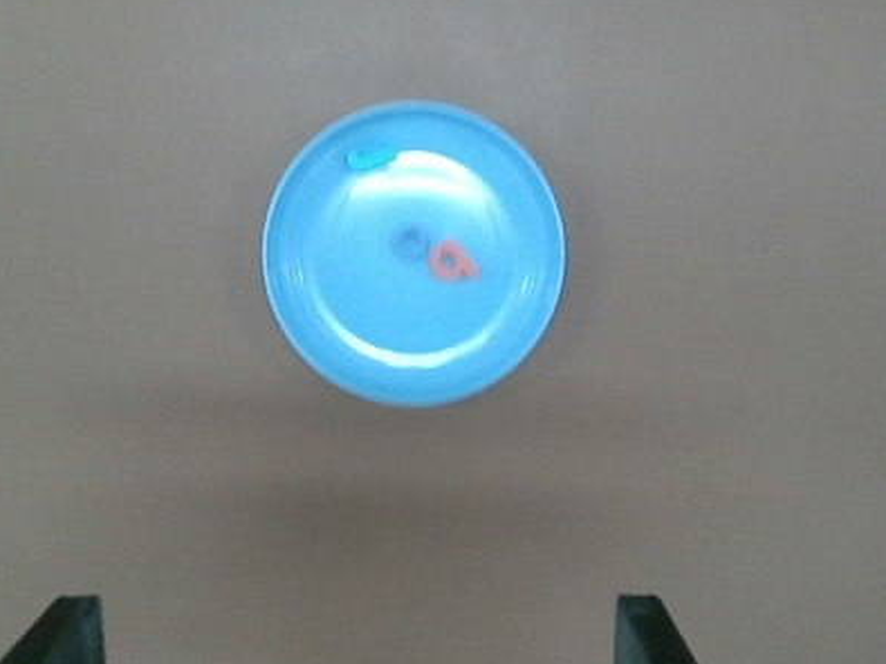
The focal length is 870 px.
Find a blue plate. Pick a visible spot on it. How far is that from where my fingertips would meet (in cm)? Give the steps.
Where the fingertips would meet: pixel (362, 614), depth ≈ 16.4 cm
Blue plate: pixel (413, 247), depth ≈ 58.9 cm
Ahead = object depth - fingertip depth = 58.9 - 16.4 = 42.5 cm
Right of the fingertips ≈ 0.8 cm
Down from the fingertips ≈ -8.8 cm
Straight-line distance = √(ahead² + right² + down²) = √(42.5² + 0.8² + (-8.8)²) = 43.4 cm
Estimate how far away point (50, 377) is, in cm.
60.2
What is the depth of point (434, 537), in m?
0.611
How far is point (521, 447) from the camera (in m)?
0.606
